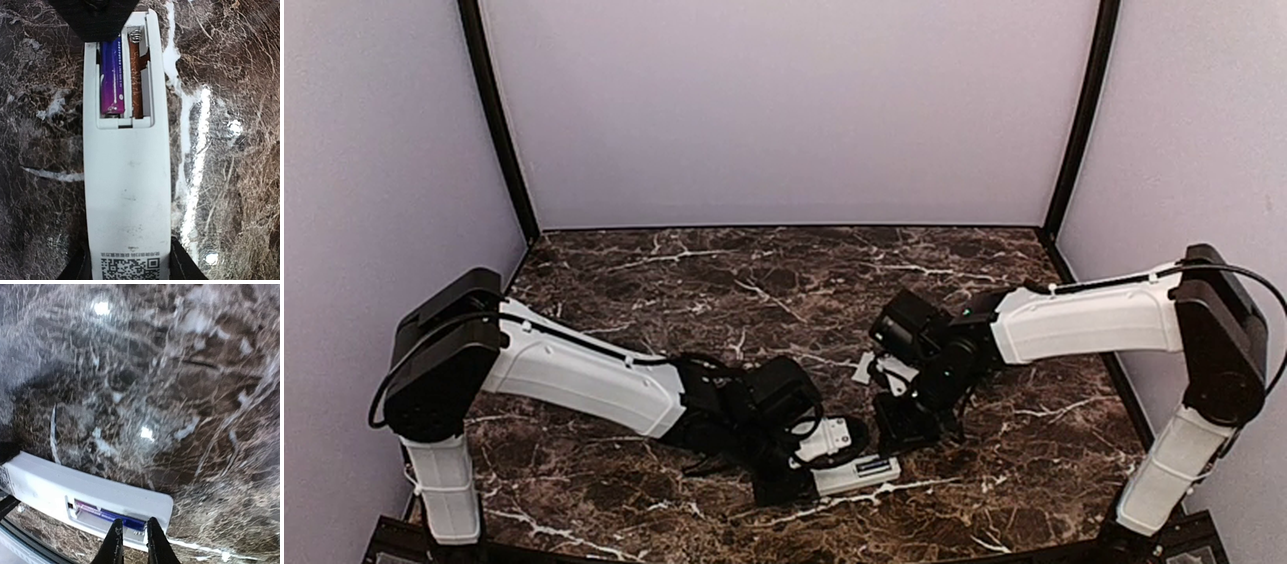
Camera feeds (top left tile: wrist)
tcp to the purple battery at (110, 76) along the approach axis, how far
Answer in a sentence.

It's 25 millimeters.

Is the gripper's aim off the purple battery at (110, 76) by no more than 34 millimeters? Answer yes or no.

no

